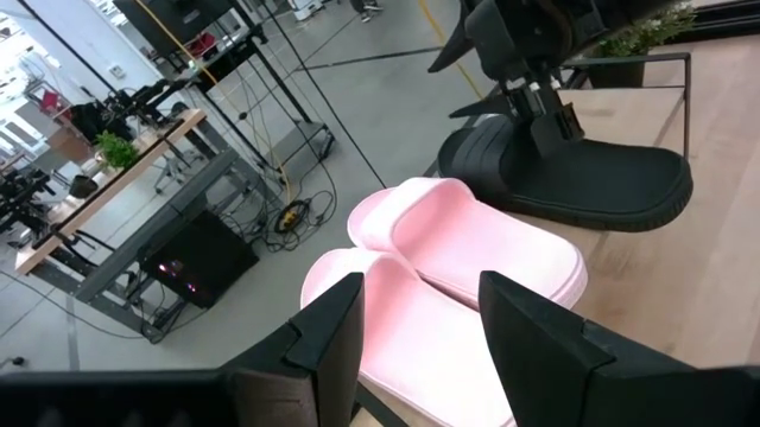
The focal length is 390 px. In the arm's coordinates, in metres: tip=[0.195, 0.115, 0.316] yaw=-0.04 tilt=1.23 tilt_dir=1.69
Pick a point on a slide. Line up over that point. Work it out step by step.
Slide: at (583, 178)
Going straight down, the gripper lands: below the picture
Error right in the picture ≈ 0.098 m
Error up in the picture ≈ 0.190 m
Picture right, in the arm's axes = (cos(yaw), sin(yaw)) = (cos(-0.04), sin(-0.04)) = (0.999, -0.040)
Picture up, in the arm's axes = (-sin(yaw), cos(yaw)) = (0.040, 0.999)
Move = error right * picture right + error up * picture up = 0.098 * (0.999, -0.040) + 0.190 * (0.040, 0.999) = (0.106, 0.186) m
Goal = tip + move = (0.195, 0.115) + (0.106, 0.186) = (0.301, 0.301) m
Length of the move = sqrt(0.106^2 + 0.186^2) = 0.214 m
Lined up before moving (within 0.02 m)? 0.214 >= 0.02, so no
